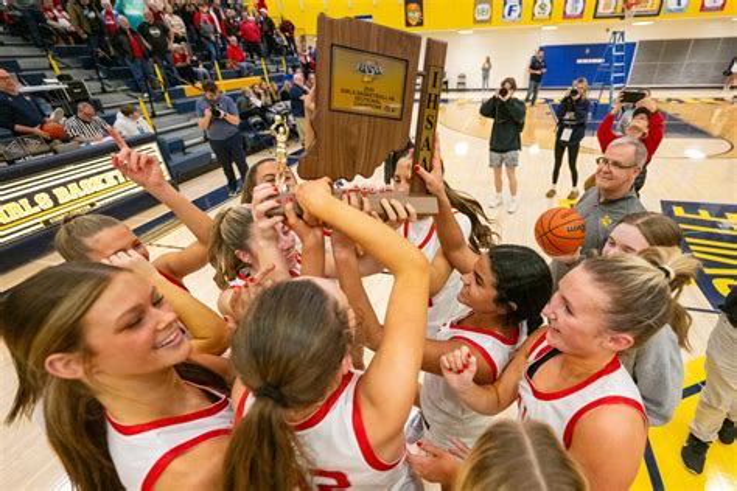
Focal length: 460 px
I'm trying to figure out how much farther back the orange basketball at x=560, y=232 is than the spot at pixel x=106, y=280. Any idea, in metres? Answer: About 0.84 meters.
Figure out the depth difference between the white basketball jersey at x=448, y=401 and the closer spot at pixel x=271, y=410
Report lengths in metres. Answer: About 0.68 meters.
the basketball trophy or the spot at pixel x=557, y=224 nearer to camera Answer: The basketball trophy.
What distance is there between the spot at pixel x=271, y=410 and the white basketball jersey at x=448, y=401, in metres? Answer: About 0.87 meters.
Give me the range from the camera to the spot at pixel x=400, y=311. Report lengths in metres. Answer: About 1.09 meters.
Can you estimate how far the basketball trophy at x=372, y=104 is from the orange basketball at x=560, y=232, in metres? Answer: About 1.08 meters.
